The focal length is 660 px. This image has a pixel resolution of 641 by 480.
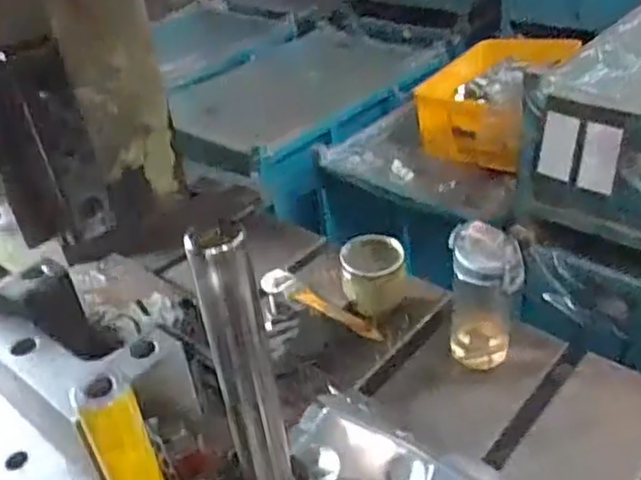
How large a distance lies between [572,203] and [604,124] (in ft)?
0.74

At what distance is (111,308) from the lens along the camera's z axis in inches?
33.79

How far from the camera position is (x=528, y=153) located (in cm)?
165.1

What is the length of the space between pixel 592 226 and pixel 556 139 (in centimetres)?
25.8

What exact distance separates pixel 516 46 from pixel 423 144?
646 mm

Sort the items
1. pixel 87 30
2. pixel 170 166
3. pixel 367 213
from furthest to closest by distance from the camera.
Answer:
pixel 367 213
pixel 170 166
pixel 87 30

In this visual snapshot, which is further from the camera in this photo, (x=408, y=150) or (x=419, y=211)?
(x=408, y=150)

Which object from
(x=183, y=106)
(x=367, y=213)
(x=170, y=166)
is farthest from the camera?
(x=183, y=106)

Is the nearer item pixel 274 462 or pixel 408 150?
pixel 274 462

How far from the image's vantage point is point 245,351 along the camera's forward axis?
36.4 cm

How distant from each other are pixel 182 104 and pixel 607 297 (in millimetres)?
1696

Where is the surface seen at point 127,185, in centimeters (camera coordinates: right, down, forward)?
(-33.0, -9.3, 112.6)

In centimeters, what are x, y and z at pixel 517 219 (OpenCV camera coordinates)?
(54.6, -5.7, 182.4)

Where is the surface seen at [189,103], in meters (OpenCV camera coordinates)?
(-0.517, -0.536, 2.590)

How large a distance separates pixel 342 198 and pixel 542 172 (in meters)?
0.77

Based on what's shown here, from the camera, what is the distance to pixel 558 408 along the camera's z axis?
79.8 centimetres

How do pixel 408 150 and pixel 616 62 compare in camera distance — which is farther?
pixel 408 150

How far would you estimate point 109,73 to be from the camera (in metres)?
1.01

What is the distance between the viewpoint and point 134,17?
3.299 feet

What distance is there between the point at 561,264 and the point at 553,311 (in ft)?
0.44

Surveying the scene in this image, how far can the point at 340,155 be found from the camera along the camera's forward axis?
2216 mm

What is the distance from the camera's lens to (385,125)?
2419 millimetres

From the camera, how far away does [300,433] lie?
25.62 inches
